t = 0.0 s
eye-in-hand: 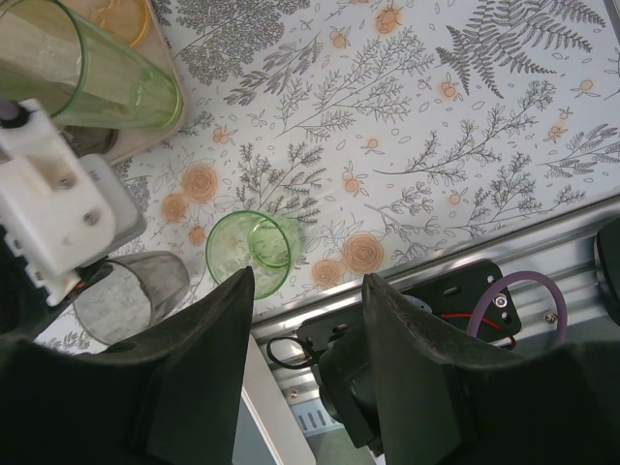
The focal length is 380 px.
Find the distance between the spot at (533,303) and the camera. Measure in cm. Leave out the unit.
33.7

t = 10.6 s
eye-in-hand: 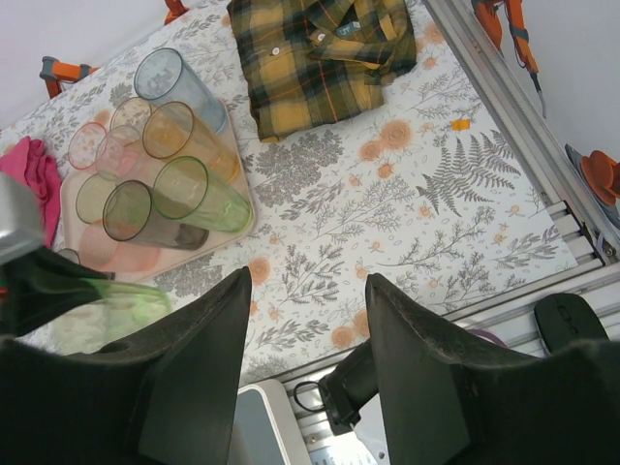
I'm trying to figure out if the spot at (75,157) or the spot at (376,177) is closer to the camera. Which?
spot at (376,177)

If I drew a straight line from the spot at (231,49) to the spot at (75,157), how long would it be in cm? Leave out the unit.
32.8

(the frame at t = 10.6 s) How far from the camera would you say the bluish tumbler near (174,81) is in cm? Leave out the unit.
52.8

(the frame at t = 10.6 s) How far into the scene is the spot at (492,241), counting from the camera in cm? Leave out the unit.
47.0

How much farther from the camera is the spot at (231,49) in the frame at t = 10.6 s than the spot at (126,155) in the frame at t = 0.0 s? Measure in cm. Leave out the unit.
28.7

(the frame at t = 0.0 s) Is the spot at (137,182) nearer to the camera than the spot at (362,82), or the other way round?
spot at (362,82)

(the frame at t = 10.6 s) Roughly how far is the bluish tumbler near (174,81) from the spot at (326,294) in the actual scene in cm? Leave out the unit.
36.4

